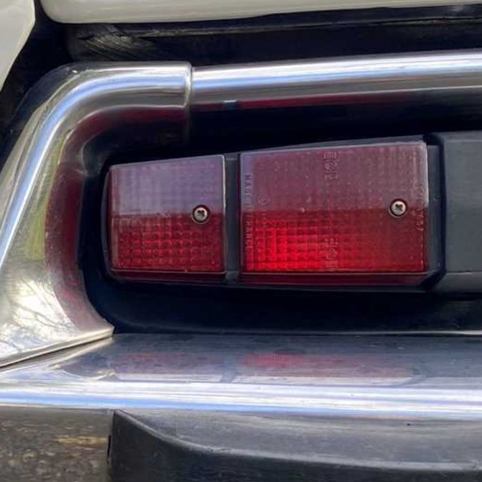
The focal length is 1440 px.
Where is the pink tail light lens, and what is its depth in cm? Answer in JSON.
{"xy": [276, 216], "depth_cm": 80.4}
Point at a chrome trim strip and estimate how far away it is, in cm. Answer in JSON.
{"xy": [32, 230], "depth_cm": 79.6}
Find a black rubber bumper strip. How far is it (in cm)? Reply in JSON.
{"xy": [349, 461], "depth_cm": 70.0}
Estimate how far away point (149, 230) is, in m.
0.820
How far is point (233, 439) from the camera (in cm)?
71.2
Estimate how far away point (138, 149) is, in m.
0.828
